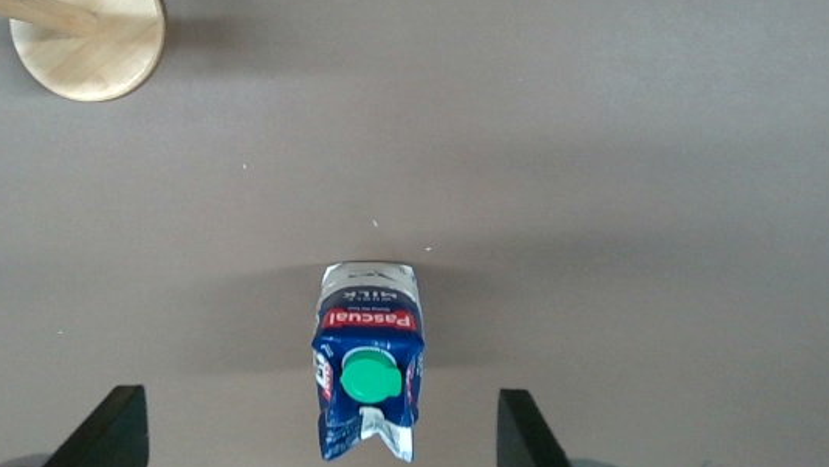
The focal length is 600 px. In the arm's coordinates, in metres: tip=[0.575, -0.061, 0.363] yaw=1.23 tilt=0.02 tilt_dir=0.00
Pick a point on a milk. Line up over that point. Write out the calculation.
Milk: pixel (368, 377)
Going straight down, the gripper lands at: (345, 222)
Gap right in the picture ≈ 0.015 m
Gap up in the picture ≈ -0.063 m
Picture right, in the arm's axes = (cos(yaw), sin(yaw)) = (cos(1.23), sin(1.23)) = (0.334, 0.942)
Picture up, in the arm's axes = (-sin(yaw), cos(yaw)) = (-0.942, 0.334)
Move = gap right × picture right + gap up × picture up = 0.015 × (0.334, 0.942) + (-0.063) × (-0.942, 0.334) = (0.064, -0.007) m
Target = tip + move = (0.575, -0.061) + (0.064, -0.007) = (0.639, -0.068) m
Length of the move = √(0.064² + (-0.007)²) = 0.064 m
Lined up before the move (within 0.02 m)? 0.064 ≥ 0.02, so no
